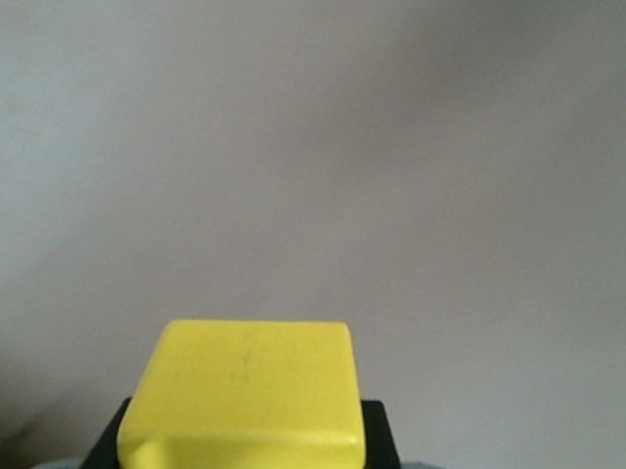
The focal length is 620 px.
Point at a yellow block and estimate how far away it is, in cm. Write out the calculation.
Location: (241, 434)
Edges: (119, 455), (363, 455)
Size in the image = 363 − 119 = 244 px
Physical size ≈ 5.0 cm
Distance from the camera = focal length × physical size ÷ size in the image = 620 × 5.0 ÷ 244 = 12.7 cm
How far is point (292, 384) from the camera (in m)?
0.138
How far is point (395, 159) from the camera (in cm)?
50.0
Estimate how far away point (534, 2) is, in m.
0.467
